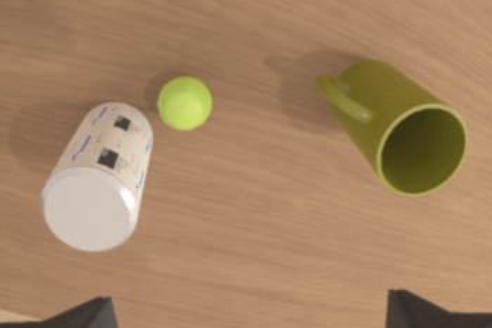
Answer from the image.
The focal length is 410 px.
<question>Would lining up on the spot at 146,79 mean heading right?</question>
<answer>No.</answer>
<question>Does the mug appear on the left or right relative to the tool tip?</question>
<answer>Right.</answer>
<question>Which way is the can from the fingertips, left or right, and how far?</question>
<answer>3.9 inches to the left.</answer>
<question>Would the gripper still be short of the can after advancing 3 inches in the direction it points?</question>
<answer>Yes.</answer>
